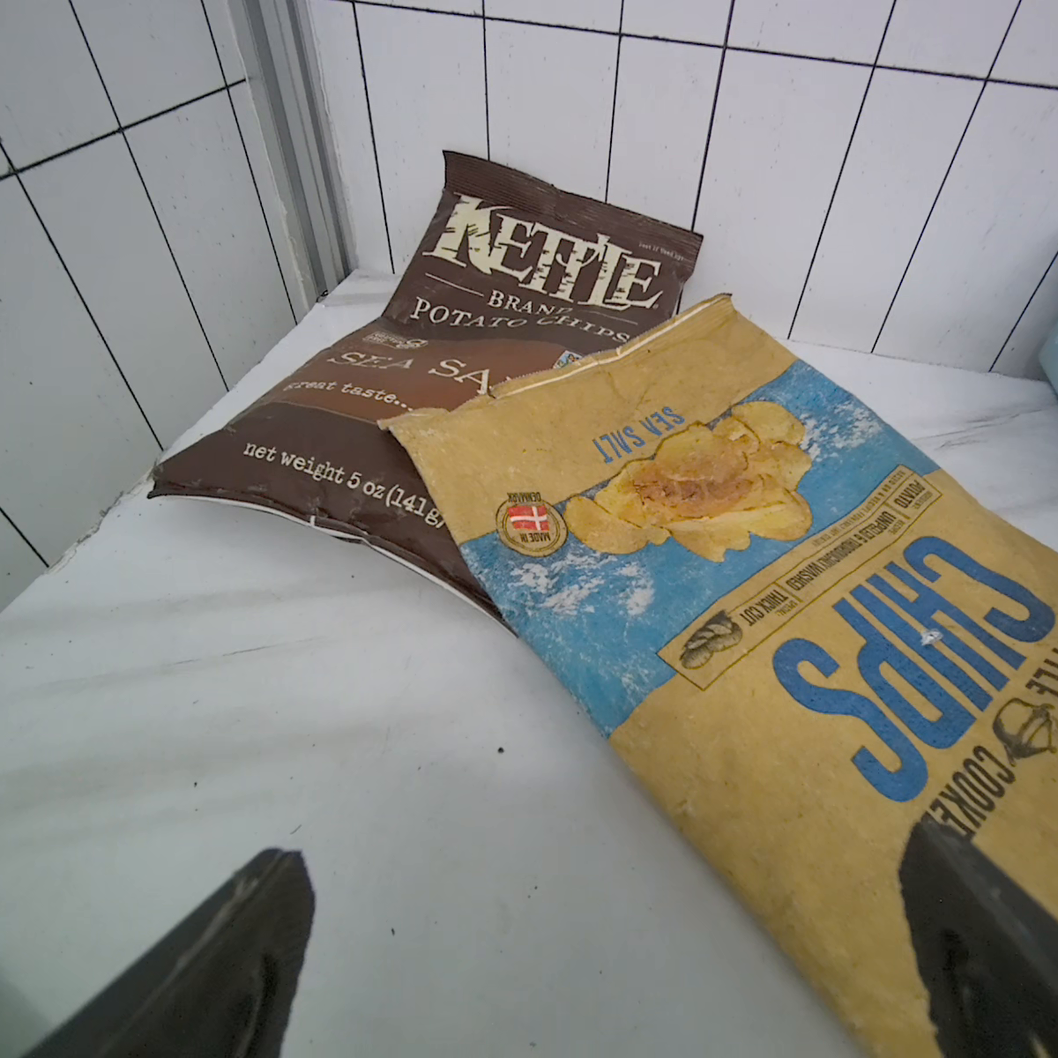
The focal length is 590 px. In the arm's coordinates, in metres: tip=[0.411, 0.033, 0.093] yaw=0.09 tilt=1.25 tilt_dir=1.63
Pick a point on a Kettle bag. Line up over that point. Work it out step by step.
Kettle bag: pixel (501, 367)
Where the gripper would land: (547, 973)
Gap right in the picture ~ -0.028 m
Gap up in the picture ~ 0.219 m
Picture right, in the arm's axes = (cos(yaw), sin(yaw)) = (cos(0.09), sin(0.09)) = (0.996, 0.090)
Picture up, in the arm's axes = (-sin(yaw), cos(yaw)) = (-0.090, 0.996)
Move = gap right * picture right + gap up * picture up = -0.028 * (0.996, 0.090) + 0.219 * (-0.090, 0.996) = (-0.048, 0.216) m
Target = tip + move = (0.411, 0.033) + (-0.048, 0.216) = (0.363, 0.249) m
Length of the move = sqrt((-0.048)**2 + 0.216**2) = 0.221 m
Lined up before moving (within 0.02 m)? 0.221 >= 0.02, so no
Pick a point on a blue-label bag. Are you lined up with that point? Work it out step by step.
Blue-label bag: pixel (840, 642)
Where the gripper would land: (547, 973)
Gap right in the picture ~ 0.095 m
Gap up in the picture ~ 0.083 m
Picture right, in the arm's axes = (cos(yaw), sin(yaw)) = (cos(0.09), sin(0.09)) = (0.996, 0.090)
Picture up, in the arm's axes = (-sin(yaw), cos(yaw)) = (-0.090, 0.996)
Move = gap right * picture right + gap up * picture up = 0.095 * (0.996, 0.090) + 0.083 * (-0.090, 0.996) = (0.087, 0.091) m
Target = tip + move = (0.411, 0.033) + (0.087, 0.091) = (0.498, 0.124) m
Length of the move = sqrt(0.087**2 + 0.091**2) = 0.126 m
Lined up (within 0.02 m)? 0.126 >= 0.02, so no
